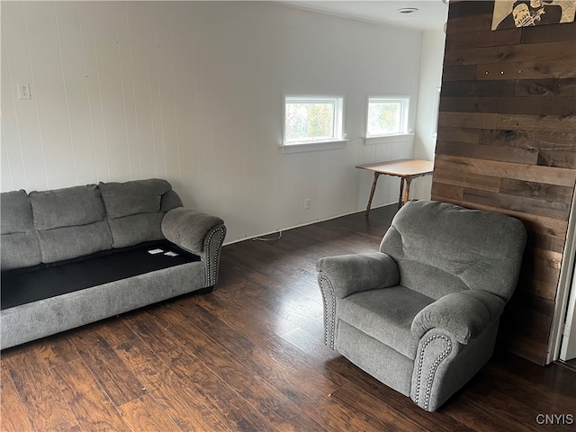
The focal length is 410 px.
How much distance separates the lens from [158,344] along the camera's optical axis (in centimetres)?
258

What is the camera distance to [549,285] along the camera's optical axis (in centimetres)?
227

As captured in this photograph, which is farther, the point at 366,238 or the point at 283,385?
the point at 366,238

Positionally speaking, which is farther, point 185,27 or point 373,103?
point 373,103

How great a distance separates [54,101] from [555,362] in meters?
3.79

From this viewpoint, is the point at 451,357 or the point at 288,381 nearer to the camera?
the point at 451,357

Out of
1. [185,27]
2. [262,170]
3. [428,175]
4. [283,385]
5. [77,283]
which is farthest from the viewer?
[428,175]

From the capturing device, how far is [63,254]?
2.95 metres

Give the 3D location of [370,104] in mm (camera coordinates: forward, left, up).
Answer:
(5516, -1105, 1491)

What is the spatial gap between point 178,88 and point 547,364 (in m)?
3.44

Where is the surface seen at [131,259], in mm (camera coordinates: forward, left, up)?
(3107, 1180, -330)

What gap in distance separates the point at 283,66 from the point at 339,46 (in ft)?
2.98

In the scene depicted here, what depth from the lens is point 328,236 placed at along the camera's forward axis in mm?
4648

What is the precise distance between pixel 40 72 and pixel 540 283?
3573 millimetres

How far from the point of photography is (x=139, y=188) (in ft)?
11.1

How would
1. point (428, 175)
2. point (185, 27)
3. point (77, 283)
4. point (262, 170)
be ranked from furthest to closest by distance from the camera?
point (428, 175) > point (262, 170) > point (185, 27) > point (77, 283)

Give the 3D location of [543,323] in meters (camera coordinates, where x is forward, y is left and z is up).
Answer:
(2.33, -1.44, -0.61)

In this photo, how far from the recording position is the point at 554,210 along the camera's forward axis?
2209mm

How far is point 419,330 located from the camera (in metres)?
1.90

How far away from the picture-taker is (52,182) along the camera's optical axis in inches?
125

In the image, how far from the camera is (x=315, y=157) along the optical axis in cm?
494

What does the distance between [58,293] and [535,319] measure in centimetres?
286

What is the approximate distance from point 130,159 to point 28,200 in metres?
0.87
